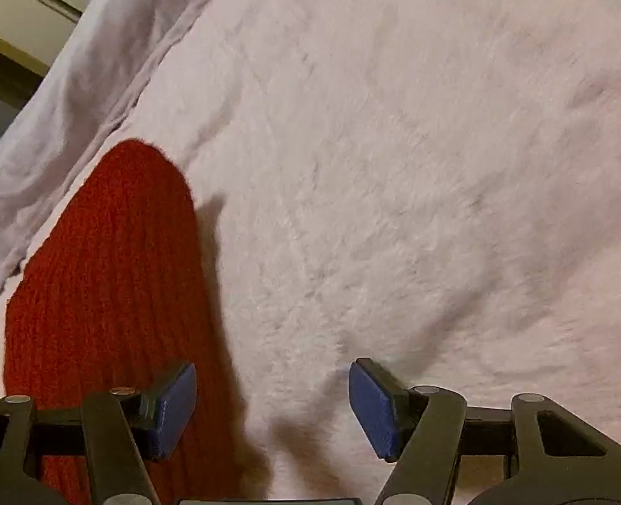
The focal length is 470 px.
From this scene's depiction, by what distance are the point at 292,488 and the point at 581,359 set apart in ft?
0.38

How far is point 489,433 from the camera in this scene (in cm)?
8.5

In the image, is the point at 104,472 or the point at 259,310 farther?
the point at 259,310

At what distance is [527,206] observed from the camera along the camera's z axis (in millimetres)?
158

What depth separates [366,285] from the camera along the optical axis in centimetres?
19.3

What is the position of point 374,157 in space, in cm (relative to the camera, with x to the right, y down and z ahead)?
(3.1, -4.5, 22.3)

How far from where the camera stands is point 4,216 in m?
0.61

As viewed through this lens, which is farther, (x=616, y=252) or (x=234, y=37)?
(x=234, y=37)

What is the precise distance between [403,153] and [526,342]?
0.11 metres

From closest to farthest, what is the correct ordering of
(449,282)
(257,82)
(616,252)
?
(616,252)
(449,282)
(257,82)

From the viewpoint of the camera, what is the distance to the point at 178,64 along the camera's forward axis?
499 mm

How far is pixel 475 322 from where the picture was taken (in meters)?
0.15

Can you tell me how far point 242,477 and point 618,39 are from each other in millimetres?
241

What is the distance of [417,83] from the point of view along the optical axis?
0.22 meters

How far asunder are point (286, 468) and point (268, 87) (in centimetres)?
25.8

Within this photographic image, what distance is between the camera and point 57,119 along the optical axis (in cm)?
56.4

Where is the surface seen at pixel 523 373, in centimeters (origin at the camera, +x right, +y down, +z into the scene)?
(6.7, 3.7, 13.5)

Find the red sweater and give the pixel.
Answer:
[114, 298]
